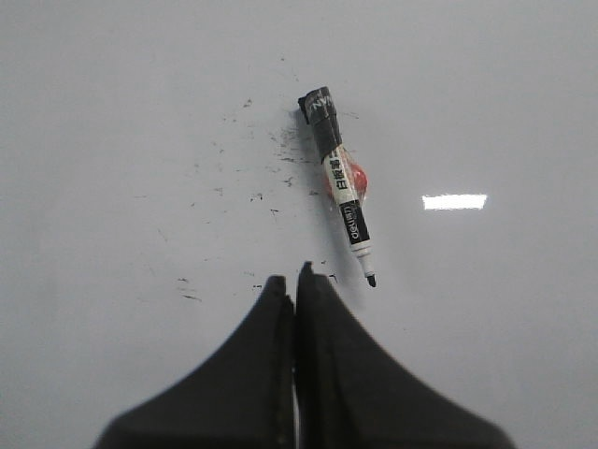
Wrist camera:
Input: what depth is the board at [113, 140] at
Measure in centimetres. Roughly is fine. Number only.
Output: 34
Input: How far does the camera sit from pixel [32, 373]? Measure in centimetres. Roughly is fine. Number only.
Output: 33
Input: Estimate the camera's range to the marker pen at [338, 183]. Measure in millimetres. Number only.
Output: 306
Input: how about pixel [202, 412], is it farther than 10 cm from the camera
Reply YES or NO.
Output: NO
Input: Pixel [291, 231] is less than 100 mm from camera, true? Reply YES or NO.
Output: NO
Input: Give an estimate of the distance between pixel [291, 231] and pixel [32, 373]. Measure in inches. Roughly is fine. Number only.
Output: 8
